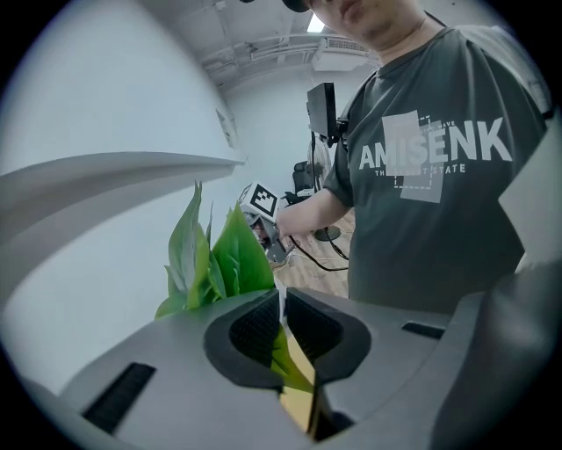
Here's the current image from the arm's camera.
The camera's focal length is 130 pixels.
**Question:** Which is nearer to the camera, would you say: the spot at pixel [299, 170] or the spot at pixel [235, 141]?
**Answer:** the spot at pixel [235, 141]

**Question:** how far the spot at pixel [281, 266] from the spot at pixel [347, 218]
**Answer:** 159 cm

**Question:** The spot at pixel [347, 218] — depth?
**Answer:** 240 cm

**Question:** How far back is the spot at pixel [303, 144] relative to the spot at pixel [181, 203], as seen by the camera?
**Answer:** 158 cm

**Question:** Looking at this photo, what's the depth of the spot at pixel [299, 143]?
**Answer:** 225 cm

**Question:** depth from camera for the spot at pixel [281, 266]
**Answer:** 178 cm

